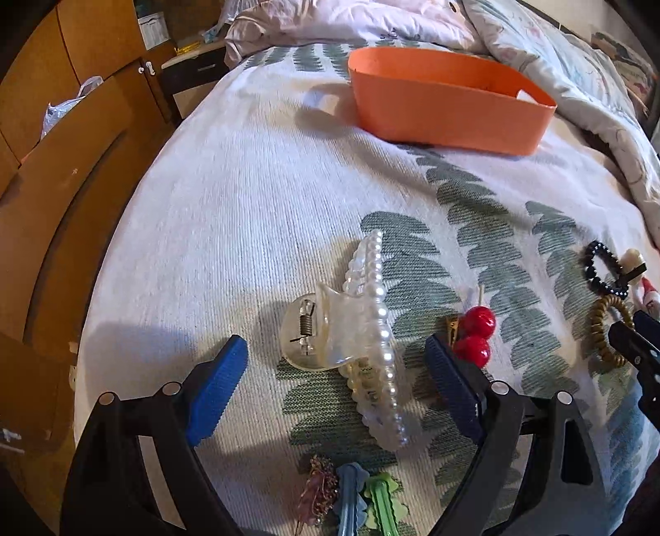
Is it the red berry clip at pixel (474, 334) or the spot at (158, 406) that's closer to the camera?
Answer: spot at (158, 406)
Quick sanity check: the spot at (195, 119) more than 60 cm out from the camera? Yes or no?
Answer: No
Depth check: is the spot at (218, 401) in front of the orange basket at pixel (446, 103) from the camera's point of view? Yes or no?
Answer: Yes
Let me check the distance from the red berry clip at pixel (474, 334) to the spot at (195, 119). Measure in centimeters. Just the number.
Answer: 38.7
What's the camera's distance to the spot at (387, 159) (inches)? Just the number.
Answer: 6.8
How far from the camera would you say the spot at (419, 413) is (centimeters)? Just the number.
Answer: 10.0
